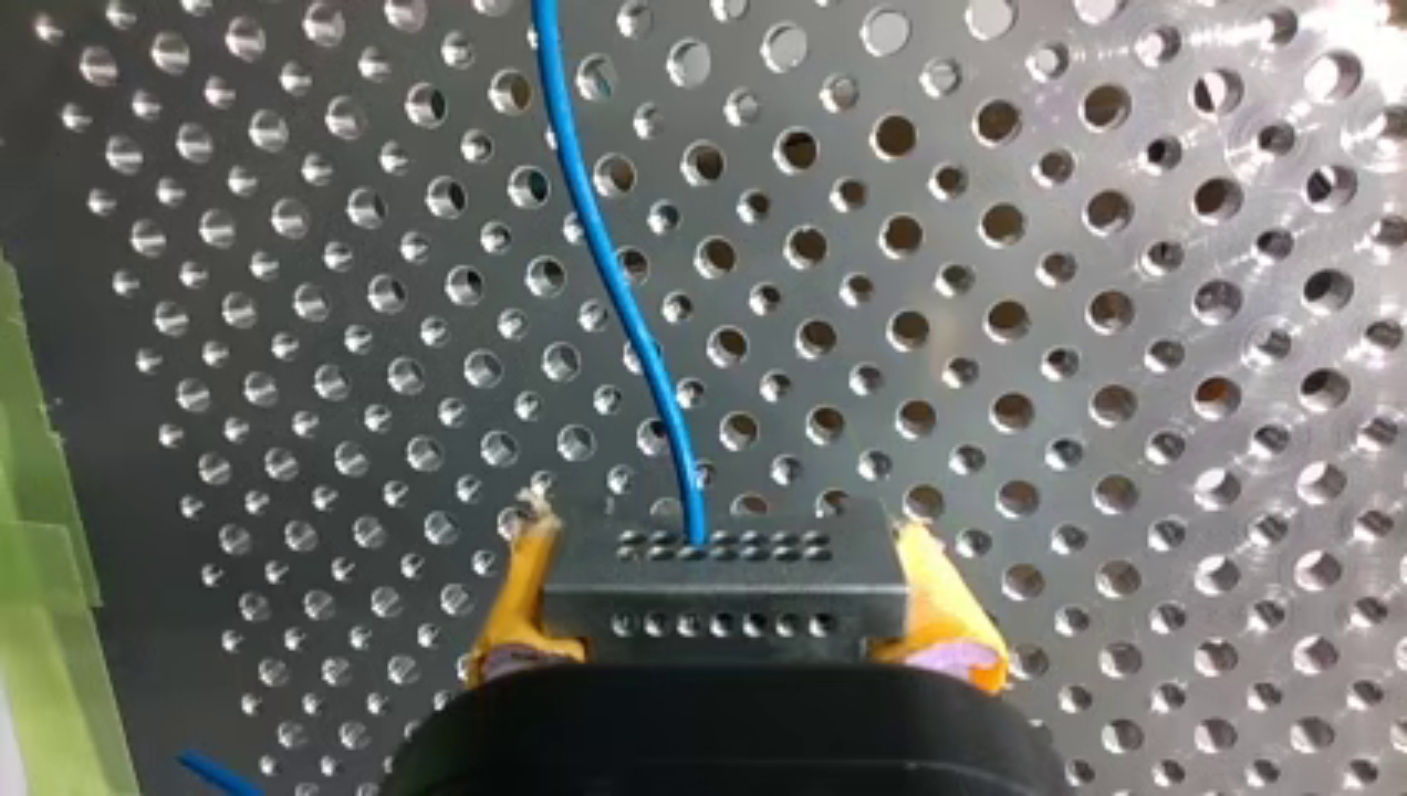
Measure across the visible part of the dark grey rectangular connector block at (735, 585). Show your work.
Actual size ≈ 3.9 cm
Edge pixels: (544, 592), (902, 579)
Apparent size = sqrt((902 - 544)^2 + (592 - 579)^2) = 358 px
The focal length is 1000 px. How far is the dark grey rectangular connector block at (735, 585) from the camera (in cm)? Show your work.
Depth = focal length * actual size / apparent size = 1000 * 3.9 / 358 = 10.9 cm
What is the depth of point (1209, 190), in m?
0.200
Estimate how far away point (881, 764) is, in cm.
7.6
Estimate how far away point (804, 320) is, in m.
0.219
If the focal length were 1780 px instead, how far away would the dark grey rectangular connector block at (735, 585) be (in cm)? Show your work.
Depth = focal length * actual size / apparent size = 1780 * 3.9 / 358 = 19.4 cm
